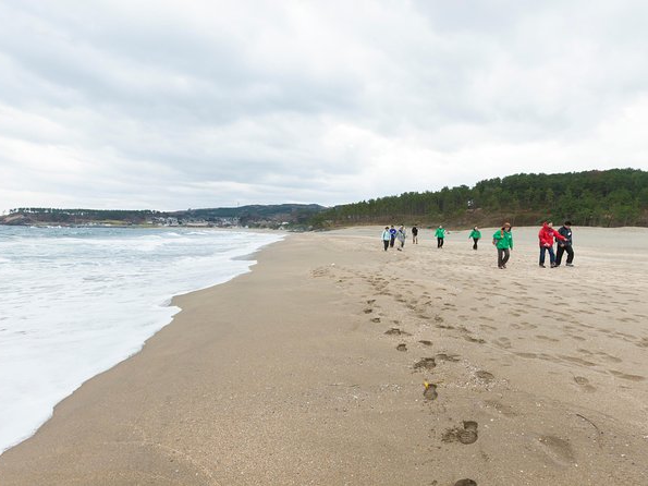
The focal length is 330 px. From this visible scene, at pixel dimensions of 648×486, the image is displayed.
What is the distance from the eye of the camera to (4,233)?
60.0 meters

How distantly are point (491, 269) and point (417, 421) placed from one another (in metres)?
10.3

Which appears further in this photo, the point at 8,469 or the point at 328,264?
the point at 328,264

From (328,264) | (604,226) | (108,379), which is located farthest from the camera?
(604,226)

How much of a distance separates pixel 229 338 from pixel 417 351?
118 inches

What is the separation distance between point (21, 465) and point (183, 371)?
1663 millimetres

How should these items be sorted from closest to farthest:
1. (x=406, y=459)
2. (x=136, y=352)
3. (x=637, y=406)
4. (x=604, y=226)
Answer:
(x=406, y=459), (x=637, y=406), (x=136, y=352), (x=604, y=226)

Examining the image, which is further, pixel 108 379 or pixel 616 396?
pixel 108 379

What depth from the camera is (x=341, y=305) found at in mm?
6993

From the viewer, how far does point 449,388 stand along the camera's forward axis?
10.9 ft

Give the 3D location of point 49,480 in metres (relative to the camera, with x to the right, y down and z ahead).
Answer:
(-2.09, 1.81, 2.57)

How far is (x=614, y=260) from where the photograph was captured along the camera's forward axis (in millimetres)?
14427

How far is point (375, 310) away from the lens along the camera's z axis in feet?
21.4

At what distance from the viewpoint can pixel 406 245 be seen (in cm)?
2779

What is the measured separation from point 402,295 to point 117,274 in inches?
451

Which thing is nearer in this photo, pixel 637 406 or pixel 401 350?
pixel 637 406

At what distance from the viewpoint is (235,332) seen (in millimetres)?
5669

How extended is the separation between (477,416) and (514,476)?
2.22 ft

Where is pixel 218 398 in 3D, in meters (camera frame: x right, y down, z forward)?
(-1.11, 1.64, 3.49)

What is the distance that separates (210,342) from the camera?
5.30 metres

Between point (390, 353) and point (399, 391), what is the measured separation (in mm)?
1001

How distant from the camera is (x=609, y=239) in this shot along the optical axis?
29602 millimetres

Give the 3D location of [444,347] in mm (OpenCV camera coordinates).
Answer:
(1663, 1432, 4444)
